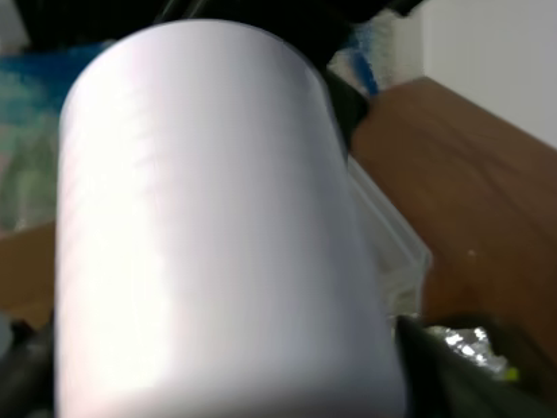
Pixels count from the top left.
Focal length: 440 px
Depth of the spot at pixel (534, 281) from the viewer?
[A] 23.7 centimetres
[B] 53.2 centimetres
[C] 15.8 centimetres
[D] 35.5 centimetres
B
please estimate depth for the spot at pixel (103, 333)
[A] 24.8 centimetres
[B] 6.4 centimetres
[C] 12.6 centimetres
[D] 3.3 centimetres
B
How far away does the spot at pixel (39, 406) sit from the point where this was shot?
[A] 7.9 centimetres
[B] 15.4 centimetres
A
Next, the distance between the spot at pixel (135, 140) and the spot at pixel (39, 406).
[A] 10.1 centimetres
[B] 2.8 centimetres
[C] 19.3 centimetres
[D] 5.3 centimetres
D
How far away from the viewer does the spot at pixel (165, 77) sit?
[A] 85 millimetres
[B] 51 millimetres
A
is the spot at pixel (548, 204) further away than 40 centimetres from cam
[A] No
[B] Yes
B
